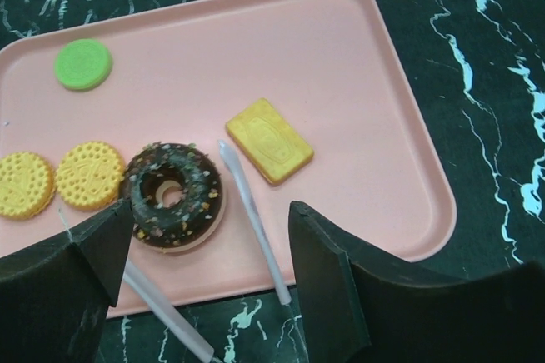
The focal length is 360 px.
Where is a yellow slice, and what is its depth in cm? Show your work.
Pixel: (279, 152)
Edge pixels: (245, 110), (295, 171)
Apparent size = √((295 − 245)² + (171 − 110)²) = 79 px
Actual size ≈ 5.5 cm
Distance from the camera = focal length × actual size / apparent size = 360 × 5.5 / 79 = 25.1 cm
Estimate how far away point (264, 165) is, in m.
0.237
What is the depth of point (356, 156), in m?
0.242
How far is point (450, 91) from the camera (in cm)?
25.5
